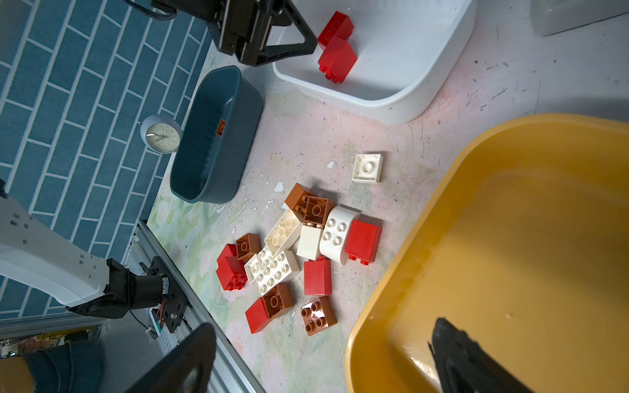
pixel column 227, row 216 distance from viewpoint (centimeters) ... 43.2
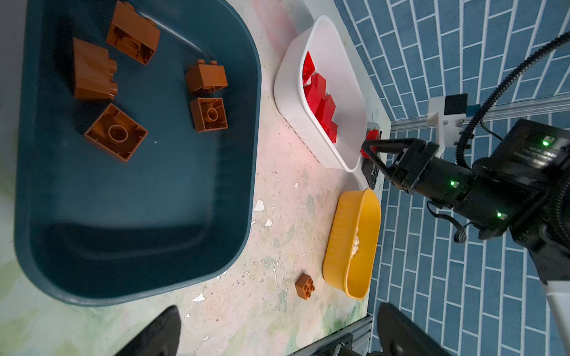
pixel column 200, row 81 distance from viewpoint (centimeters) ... 22.0
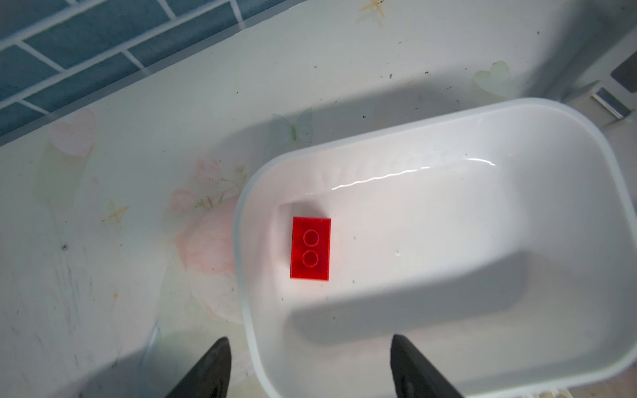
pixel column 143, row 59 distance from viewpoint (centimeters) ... 24.9
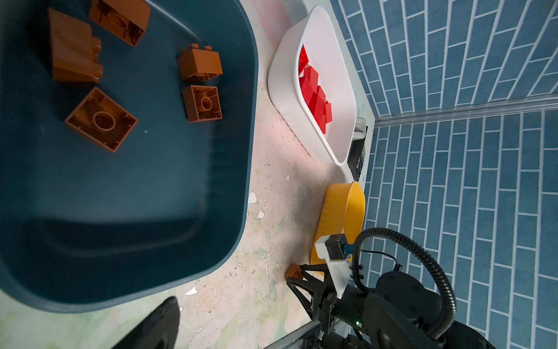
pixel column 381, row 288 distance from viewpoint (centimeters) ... 24.2
